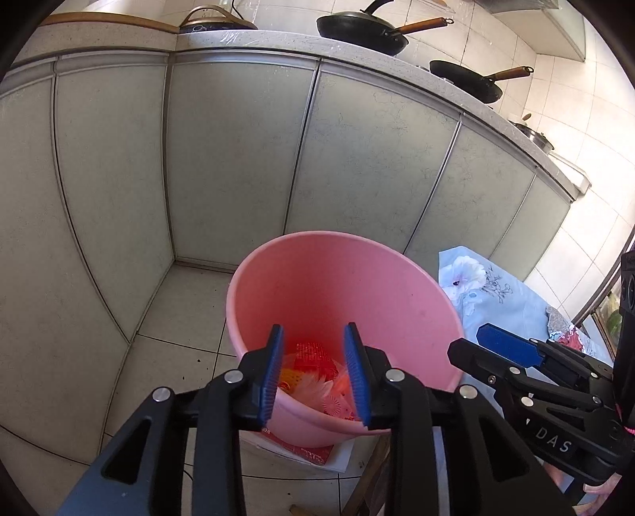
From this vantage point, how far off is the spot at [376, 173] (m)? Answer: 0.601 metres
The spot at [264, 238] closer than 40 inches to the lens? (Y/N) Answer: Y
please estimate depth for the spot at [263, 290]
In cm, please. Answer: 25.0 centimetres
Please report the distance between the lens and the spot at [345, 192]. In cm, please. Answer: 63.9 centimetres
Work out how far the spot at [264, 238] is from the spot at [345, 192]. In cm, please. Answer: 27.9 centimetres
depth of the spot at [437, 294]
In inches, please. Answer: 9.7 inches
